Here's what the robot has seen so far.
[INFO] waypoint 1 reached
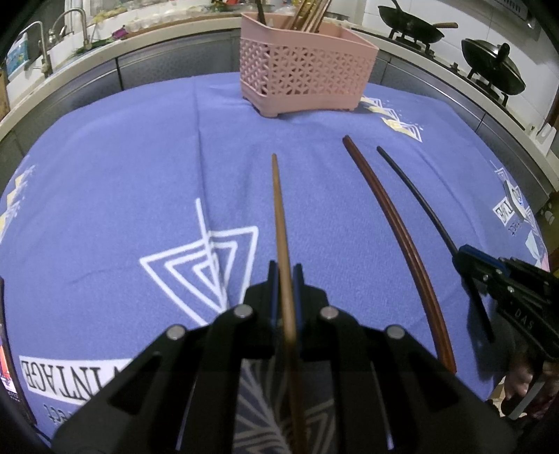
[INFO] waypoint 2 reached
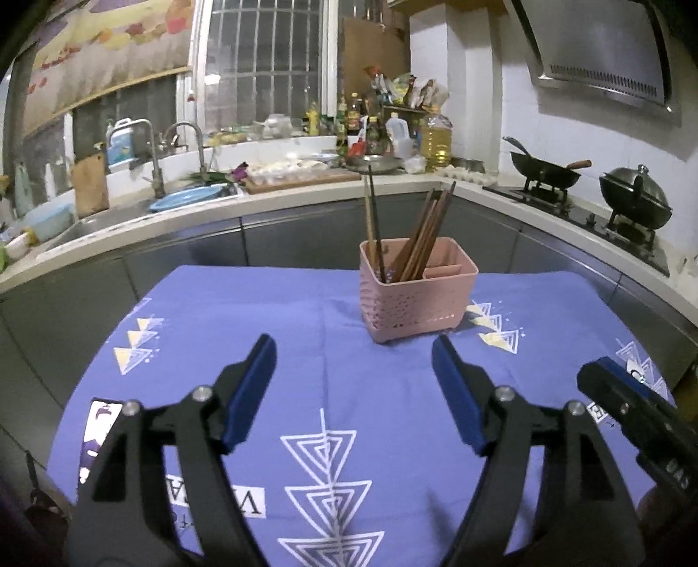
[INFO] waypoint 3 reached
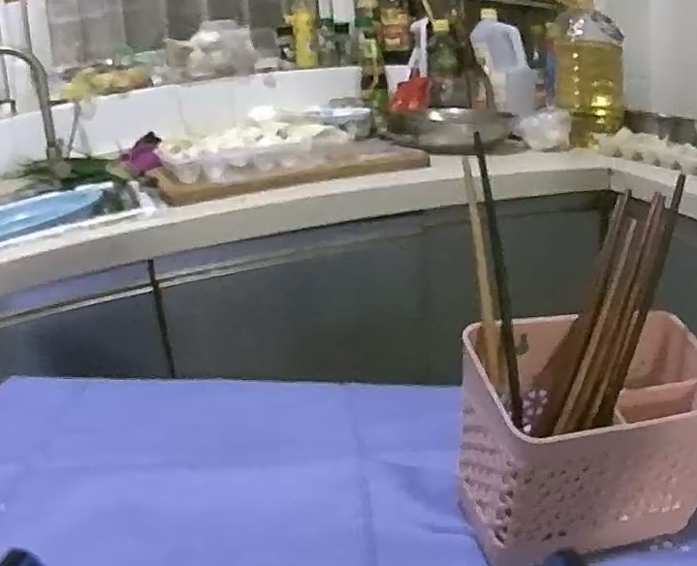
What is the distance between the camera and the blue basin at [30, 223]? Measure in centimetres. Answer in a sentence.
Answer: The distance between the lens and the blue basin at [30, 223] is 73.3 cm.
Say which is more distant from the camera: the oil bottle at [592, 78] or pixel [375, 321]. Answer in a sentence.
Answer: Of the oil bottle at [592, 78] and pixel [375, 321], the one farther from the camera is the oil bottle at [592, 78].
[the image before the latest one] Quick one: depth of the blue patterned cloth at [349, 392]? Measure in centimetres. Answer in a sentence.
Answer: The camera is separated from the blue patterned cloth at [349, 392] by 30.9 cm.
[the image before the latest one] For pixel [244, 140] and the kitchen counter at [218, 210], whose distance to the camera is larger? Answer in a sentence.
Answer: Between the kitchen counter at [218, 210] and pixel [244, 140], the one that lies farther from the camera is pixel [244, 140].
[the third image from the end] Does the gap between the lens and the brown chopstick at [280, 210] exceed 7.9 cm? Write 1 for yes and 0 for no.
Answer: 1
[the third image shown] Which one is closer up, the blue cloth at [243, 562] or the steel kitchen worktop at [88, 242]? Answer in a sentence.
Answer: From the camera's viewpoint, the closer of the blue cloth at [243, 562] and the steel kitchen worktop at [88, 242] is the blue cloth.
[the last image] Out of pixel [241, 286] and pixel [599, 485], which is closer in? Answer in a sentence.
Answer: Between pixel [241, 286] and pixel [599, 485], the lens is nearest to pixel [599, 485].
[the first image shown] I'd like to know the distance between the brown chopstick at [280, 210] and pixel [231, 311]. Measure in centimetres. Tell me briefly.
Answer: Straight-line distance, the brown chopstick at [280, 210] to pixel [231, 311]: 8.4 cm.
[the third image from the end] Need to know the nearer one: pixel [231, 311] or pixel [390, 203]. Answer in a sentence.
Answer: For pixel [231, 311] versus pixel [390, 203], closer to the camera is pixel [231, 311].
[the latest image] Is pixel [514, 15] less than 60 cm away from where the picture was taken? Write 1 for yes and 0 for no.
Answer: 0
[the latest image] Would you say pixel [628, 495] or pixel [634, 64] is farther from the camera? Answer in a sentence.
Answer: Comparing pixel [628, 495] with pixel [634, 64], the object at greater depth is pixel [634, 64].
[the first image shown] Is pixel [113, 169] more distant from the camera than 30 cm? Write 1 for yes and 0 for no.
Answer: 0
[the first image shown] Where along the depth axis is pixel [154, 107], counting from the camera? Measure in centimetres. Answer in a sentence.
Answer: The distance between the lens and pixel [154, 107] is 22.2 cm.
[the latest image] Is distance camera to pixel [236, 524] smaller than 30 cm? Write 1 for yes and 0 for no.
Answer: 0
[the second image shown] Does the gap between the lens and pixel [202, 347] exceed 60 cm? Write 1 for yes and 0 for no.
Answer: 0
